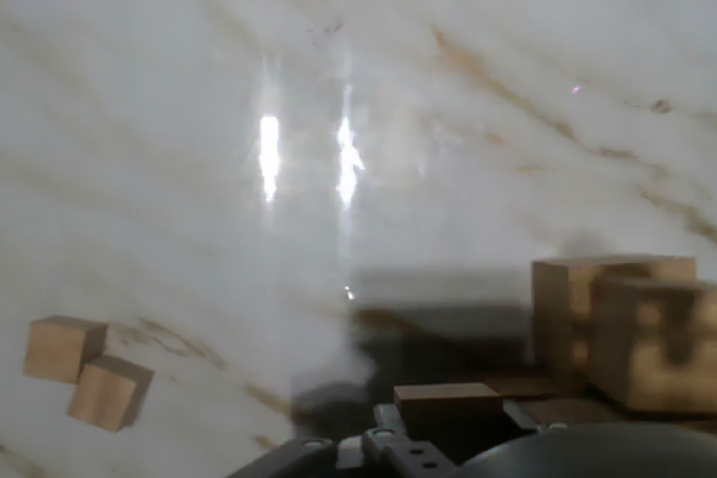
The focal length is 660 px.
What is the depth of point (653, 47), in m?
0.356
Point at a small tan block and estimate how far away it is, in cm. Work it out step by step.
Position in the image: (66, 338)
Endpoints: (59, 380), (71, 318)
Size in the image = √((71 - 59)² + (380 - 318)²) = 63 px
Real size ≈ 3.3 cm
Depth = focal length × real size / size in the image = 660 × 3.3 / 63 = 34.6 cm
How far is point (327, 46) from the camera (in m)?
0.362
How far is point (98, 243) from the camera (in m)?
0.374
